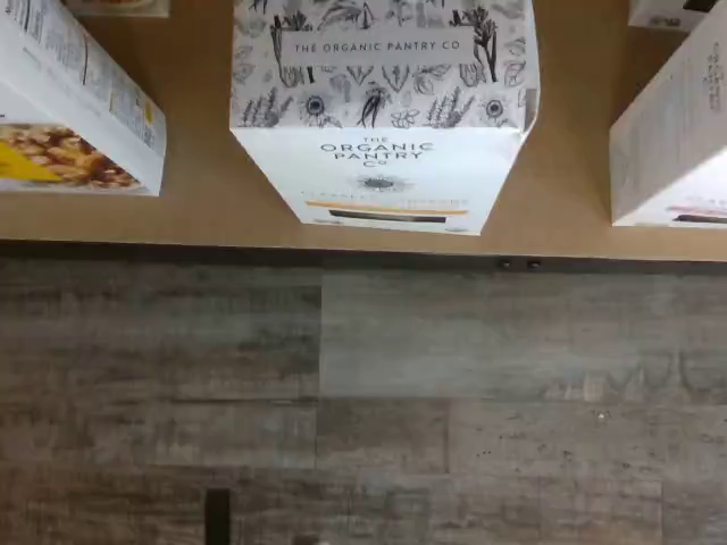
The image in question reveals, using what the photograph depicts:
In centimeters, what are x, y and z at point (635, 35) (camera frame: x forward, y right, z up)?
(46.1, 17.5, 16.6)

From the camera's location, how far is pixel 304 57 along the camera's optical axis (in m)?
0.275

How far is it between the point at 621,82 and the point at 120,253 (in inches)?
14.38

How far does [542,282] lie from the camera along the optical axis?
1.691 ft

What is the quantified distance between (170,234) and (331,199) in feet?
0.463

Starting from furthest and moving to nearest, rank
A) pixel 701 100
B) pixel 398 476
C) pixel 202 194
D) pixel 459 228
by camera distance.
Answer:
pixel 398 476, pixel 202 194, pixel 459 228, pixel 701 100

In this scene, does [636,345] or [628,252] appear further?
[636,345]

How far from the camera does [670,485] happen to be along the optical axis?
1.601 feet

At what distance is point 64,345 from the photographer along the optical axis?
0.531 metres

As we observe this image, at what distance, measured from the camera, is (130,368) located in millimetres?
526

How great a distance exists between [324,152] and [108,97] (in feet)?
0.505

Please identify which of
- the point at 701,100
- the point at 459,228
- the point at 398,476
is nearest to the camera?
the point at 701,100

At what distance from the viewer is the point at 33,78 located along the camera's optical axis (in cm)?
30.5

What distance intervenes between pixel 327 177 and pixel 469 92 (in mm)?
93

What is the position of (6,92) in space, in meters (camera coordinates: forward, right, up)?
(0.300, -0.160, 0.084)

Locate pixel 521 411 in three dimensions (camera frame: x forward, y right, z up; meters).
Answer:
(0.502, 0.109, -0.093)

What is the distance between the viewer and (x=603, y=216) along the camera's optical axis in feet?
1.468

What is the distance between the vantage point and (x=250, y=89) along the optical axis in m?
0.277

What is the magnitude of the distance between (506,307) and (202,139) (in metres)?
0.250

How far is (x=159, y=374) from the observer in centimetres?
52.4

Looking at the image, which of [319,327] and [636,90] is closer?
[636,90]

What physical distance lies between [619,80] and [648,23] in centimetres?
4.1

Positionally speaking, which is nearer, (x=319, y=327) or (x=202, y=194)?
(x=202, y=194)
